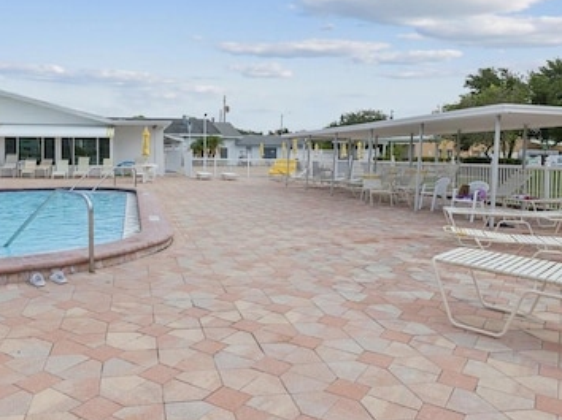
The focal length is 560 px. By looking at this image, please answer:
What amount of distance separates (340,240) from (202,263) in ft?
9.21

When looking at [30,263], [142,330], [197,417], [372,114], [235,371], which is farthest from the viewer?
[372,114]

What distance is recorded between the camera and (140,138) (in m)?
27.0

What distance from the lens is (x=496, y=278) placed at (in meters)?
6.50

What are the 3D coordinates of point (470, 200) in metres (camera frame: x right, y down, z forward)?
(4.20, -0.24, 12.97)

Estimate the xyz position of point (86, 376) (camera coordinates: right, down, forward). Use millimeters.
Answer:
(-1206, 1027, 3424)

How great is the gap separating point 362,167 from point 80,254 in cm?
1769

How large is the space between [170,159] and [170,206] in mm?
17687

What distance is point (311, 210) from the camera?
43.8 ft

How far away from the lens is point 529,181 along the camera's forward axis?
1447 centimetres

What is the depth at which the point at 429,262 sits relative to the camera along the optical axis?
288 inches

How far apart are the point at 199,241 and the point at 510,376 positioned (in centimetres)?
540

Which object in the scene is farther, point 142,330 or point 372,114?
point 372,114

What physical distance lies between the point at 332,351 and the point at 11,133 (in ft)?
72.6

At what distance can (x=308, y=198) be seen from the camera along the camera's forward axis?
1641 cm

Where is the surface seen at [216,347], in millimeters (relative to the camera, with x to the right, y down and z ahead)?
(-467, 977, 4021)

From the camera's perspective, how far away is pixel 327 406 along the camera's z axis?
3210 millimetres

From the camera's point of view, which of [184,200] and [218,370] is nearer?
[218,370]

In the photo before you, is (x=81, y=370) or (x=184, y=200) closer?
(x=81, y=370)

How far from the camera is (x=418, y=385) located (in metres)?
3.55

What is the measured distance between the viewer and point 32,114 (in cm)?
2435

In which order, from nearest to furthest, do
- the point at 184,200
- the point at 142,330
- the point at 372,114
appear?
the point at 142,330, the point at 184,200, the point at 372,114

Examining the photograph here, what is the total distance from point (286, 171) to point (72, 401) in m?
20.5
